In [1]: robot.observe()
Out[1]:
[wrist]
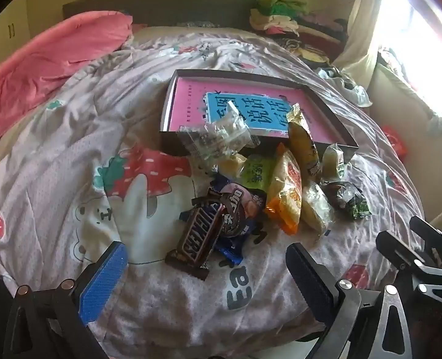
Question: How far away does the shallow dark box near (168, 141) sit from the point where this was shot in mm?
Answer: 208 mm

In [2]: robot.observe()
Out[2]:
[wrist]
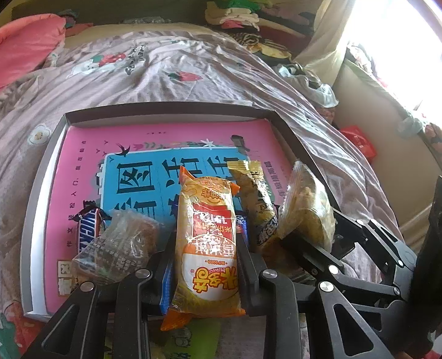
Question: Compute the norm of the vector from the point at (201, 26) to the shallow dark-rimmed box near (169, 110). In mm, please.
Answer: 1523 mm

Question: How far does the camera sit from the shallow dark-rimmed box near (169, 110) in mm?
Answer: 227 mm

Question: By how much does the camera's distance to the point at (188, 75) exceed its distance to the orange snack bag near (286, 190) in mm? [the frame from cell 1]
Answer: 192 mm

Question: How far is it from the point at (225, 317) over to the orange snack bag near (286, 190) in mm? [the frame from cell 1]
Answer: 121 mm

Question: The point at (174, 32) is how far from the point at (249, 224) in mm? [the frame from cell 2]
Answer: 865 mm

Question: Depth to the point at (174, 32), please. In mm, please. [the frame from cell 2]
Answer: 627 mm

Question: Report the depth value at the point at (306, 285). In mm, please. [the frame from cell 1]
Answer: 76 mm

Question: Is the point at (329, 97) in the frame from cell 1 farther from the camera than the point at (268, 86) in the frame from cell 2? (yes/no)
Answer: no

